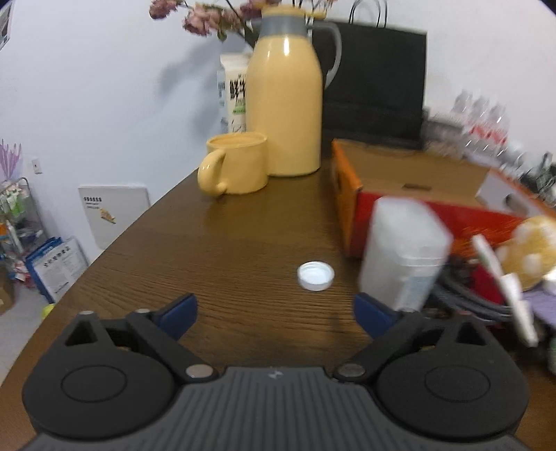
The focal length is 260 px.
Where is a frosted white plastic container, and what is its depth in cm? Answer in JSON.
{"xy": [403, 253], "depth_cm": 14.5}
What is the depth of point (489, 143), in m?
0.50
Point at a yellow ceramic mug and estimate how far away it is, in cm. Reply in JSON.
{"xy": [236, 162], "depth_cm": 36.2}
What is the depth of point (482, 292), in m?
0.15
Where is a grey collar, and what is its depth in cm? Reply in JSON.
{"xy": [283, 25], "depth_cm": 33.2}
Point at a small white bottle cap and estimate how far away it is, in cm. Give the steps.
Pixel: (315, 275)
Edges: (296, 276), (334, 276)
Size in the image = 334 - 296 = 38 px
Physical size ≈ 3.3 cm
Distance from the camera = focal length * physical size / size in the image = 260 * 3.3 / 38 = 22.6 cm
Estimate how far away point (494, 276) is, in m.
0.15
